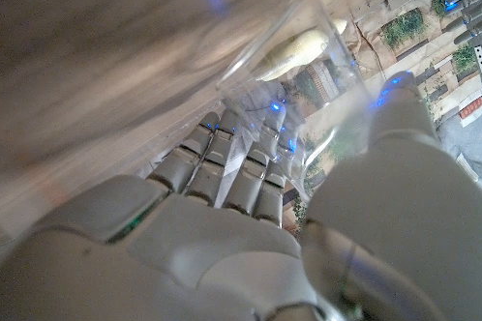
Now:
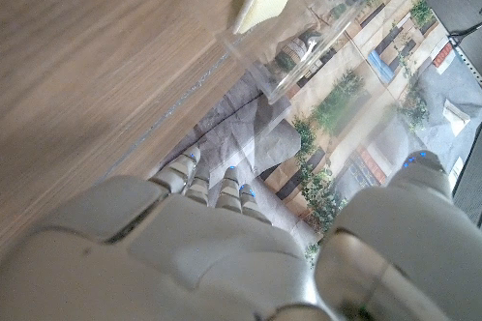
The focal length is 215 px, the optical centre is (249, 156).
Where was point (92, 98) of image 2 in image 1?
[122, 143]
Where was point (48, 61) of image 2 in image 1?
[95, 143]
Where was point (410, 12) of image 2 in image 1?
[453, 54]
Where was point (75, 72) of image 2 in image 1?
[112, 139]
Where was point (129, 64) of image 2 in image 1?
[158, 119]
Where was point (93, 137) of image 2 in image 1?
[115, 158]
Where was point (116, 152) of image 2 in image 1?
[132, 157]
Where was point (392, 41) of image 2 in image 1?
[424, 81]
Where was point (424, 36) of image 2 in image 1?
[459, 83]
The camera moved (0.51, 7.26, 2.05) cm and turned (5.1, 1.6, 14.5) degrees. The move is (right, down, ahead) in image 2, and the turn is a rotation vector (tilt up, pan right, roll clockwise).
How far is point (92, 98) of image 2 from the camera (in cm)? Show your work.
In image 1: (122, 143)
Lens distortion: small
With the camera's turn undone = (122, 143) rotated by (-5.1, -1.6, -14.5) degrees = (116, 196)
Parallax in y = 196 - 98 = 98 px
Pixels from centre = 196 - 156 = 40 px
Depth = (focal length × move down - pixels from centre × move ahead) / parallax = (215 × 7.26 - 40 × 2.05) / 98 = (1560.9 - 82) / 98 = 1478.9 / 98 = 15.1 cm
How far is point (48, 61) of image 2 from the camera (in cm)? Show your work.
In image 1: (95, 143)
Lens distortion: small, but non-square pixels can throw off triangulation
Estimated depth ≈ 10.8 cm
